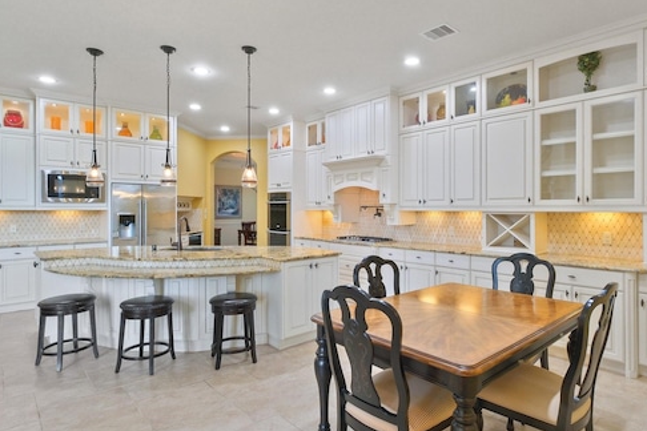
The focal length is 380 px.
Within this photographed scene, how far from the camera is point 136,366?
3.53 meters

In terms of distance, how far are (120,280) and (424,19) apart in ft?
12.2

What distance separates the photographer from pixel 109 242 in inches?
238

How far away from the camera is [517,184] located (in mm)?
3886

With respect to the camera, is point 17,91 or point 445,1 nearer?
point 445,1

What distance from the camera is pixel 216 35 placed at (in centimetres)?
356

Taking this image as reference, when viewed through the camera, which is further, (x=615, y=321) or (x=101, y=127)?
(x=101, y=127)

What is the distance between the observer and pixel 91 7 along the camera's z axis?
3.16m

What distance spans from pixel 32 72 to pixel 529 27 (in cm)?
539

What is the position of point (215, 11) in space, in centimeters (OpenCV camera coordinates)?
(-86, -164, 314)

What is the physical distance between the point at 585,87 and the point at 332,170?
3.56m

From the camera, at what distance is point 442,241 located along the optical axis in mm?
5069

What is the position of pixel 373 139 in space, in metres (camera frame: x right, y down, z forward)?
(0.71, -1.06, 5.26)

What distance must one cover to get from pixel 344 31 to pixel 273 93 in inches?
81.4

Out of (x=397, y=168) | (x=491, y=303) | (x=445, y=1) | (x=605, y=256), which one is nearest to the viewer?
(x=491, y=303)

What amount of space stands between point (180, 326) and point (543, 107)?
420 centimetres

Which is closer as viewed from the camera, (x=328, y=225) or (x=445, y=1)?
(x=445, y=1)

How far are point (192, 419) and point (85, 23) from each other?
10.8 feet

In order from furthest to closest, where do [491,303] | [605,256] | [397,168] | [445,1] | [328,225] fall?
[328,225] > [397,168] > [605,256] > [445,1] > [491,303]

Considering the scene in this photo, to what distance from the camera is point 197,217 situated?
7827mm

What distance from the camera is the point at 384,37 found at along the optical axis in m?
3.52

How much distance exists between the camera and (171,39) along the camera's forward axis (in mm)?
3674

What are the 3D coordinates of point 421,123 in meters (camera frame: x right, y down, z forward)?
(1.28, -1.20, 4.85)
